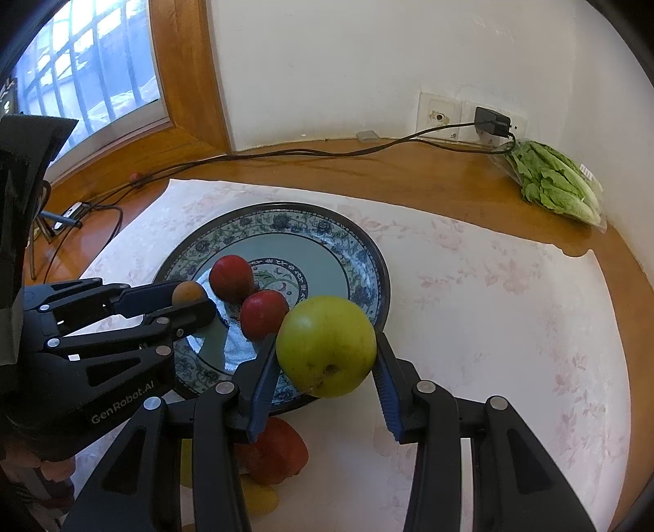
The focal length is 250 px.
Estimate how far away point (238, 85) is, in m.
0.299
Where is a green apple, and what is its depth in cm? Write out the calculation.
Location: (325, 339)
Edges: (276, 346), (376, 346)
Apparent size = 376 − 276 = 100 px
Actual size ≈ 4.0 cm
Distance = focal length × actual size ÷ apparent size = 250 × 4.0 ÷ 100 = 10.0 cm
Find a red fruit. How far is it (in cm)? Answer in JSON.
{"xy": [230, 276], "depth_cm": 15.2}
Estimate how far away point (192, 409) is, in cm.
6.7
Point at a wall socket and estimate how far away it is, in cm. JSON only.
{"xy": [437, 109], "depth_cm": 35.0}
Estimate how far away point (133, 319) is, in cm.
16.1
